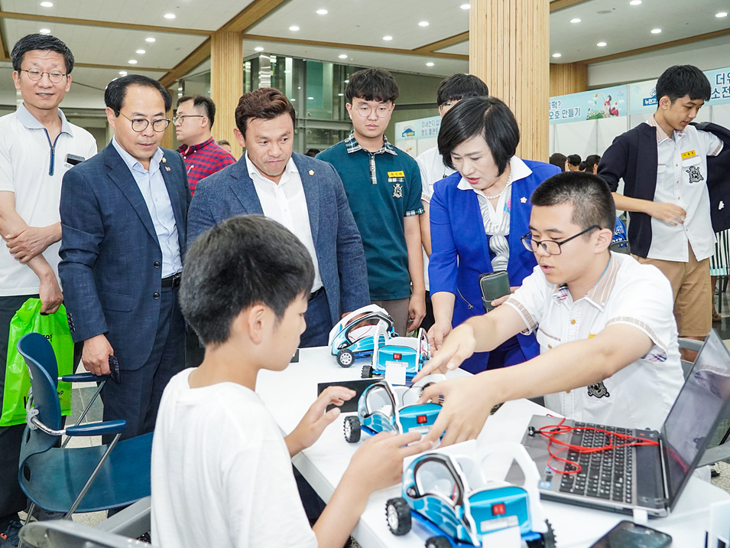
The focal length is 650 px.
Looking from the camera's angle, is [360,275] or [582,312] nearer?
[582,312]

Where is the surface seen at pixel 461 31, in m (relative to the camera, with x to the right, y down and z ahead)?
(1.78, -4.47, 12.06)

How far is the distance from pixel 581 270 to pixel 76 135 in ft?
6.52

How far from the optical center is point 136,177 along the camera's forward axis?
229cm

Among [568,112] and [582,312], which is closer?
[582,312]

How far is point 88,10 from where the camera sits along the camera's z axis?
1036 centimetres

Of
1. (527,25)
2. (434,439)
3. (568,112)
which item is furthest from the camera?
(568,112)

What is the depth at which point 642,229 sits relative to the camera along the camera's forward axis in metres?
3.28

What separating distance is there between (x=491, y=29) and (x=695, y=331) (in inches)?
78.1

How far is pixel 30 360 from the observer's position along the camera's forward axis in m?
1.76

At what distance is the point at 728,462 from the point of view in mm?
3117

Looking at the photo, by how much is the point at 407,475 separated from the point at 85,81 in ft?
62.6

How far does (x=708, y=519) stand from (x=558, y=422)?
394 millimetres

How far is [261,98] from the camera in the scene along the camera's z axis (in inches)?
89.6

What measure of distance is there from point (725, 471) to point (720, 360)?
7.52 feet

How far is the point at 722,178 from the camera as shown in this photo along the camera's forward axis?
10.5 feet

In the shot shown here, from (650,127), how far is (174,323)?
2.46 meters

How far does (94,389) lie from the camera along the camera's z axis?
434 cm

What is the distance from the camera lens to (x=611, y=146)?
10.7ft

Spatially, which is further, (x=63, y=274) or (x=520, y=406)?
(x=63, y=274)

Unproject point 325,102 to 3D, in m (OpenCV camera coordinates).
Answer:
(-0.90, -3.87, 14.72)

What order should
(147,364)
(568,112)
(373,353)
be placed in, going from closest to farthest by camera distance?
(373,353), (147,364), (568,112)

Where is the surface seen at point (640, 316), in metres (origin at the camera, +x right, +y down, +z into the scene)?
(0.63, 0.10, 1.50)
